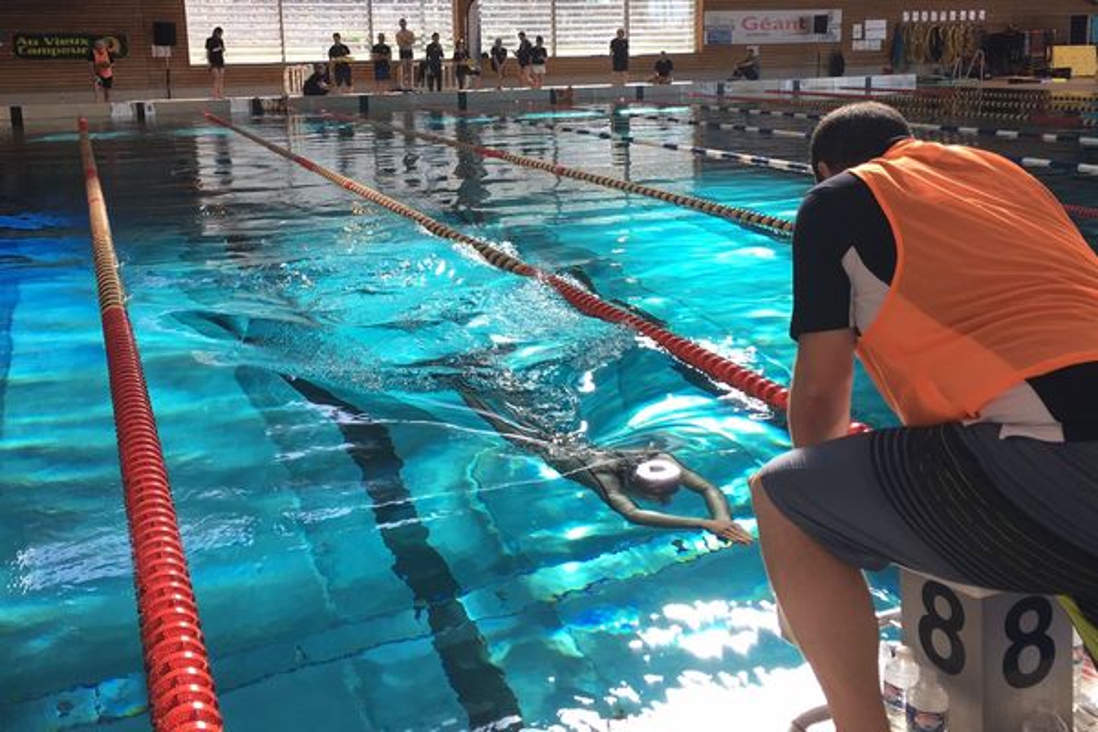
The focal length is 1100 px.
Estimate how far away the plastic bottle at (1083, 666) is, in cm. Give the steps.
Edges: (1074, 630), (1074, 702)
Physical size ≈ 12.2 cm
Size in pixels = 702 − 630 = 72 px
Depth = focal length × physical size ÷ size in pixels = 1100 × 12.2 ÷ 72 = 186.4 cm
